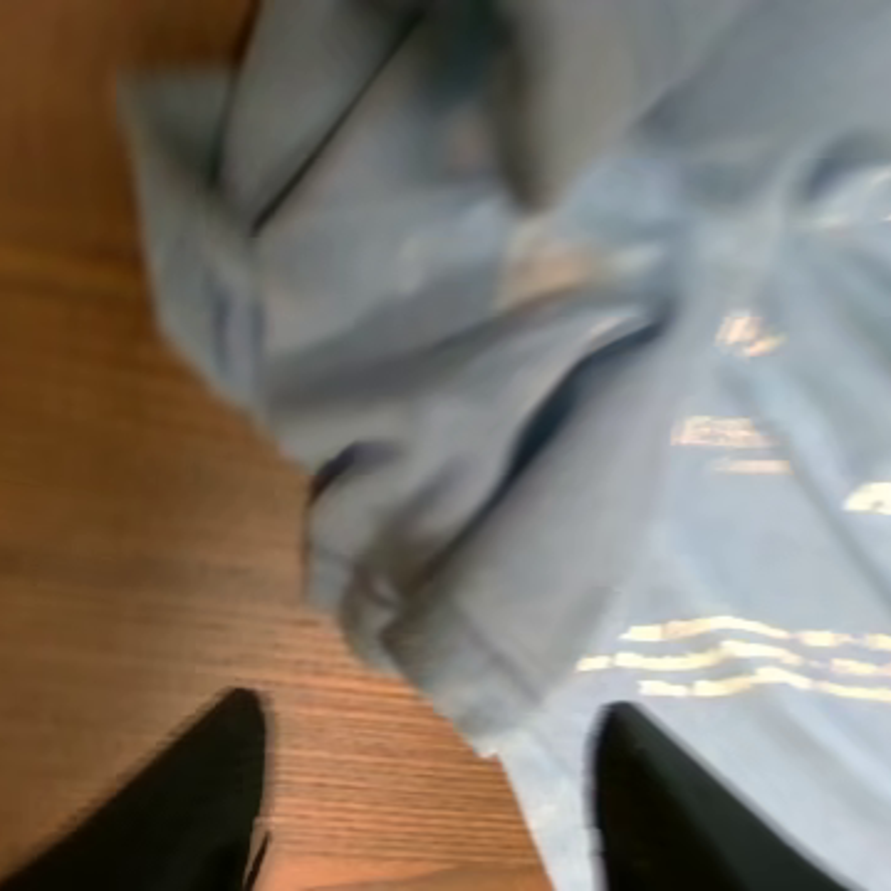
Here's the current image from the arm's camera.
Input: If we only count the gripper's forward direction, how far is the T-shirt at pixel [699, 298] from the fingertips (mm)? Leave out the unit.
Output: 102
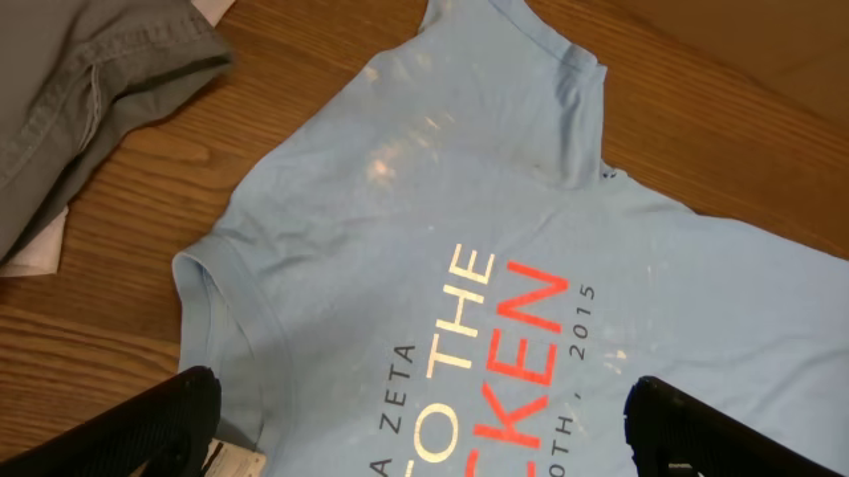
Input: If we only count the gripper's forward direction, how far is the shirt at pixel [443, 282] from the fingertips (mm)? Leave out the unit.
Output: 198
